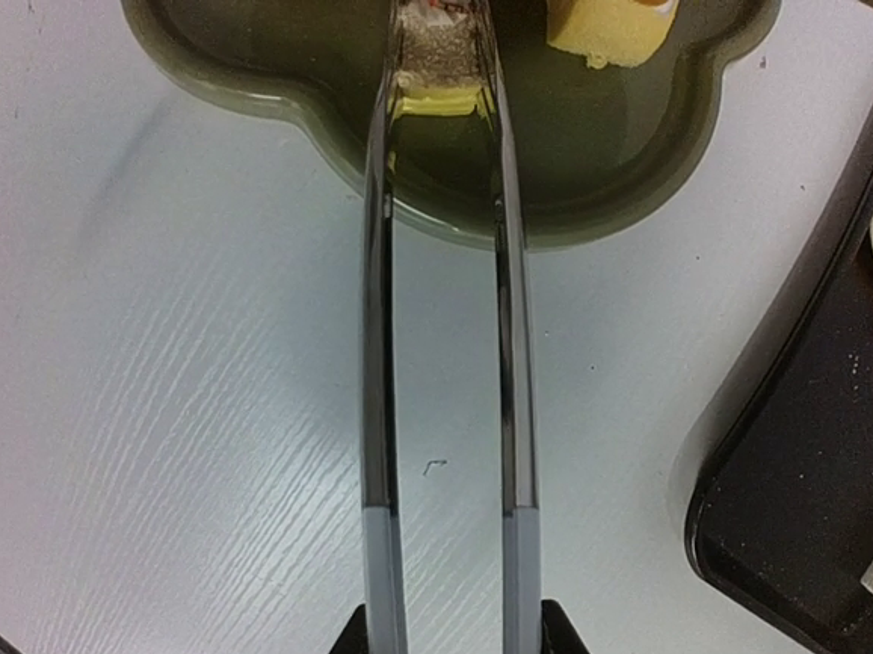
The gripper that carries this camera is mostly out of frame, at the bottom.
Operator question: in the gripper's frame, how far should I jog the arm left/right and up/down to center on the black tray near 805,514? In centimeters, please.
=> right: 17.7, then down: 7.8
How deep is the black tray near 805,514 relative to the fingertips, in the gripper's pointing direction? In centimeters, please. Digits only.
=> 9.9
